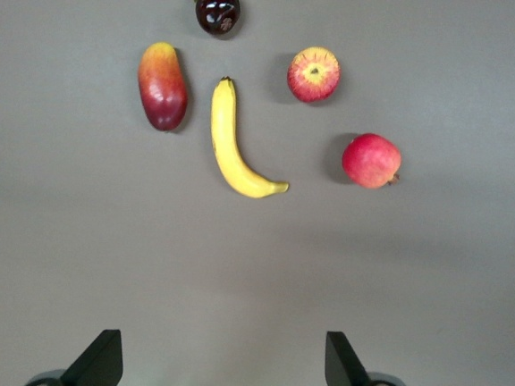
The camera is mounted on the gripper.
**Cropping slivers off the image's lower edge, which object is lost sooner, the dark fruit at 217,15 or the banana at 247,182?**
the banana

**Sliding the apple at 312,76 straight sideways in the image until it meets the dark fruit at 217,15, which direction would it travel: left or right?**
left

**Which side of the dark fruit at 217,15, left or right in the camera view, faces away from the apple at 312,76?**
left

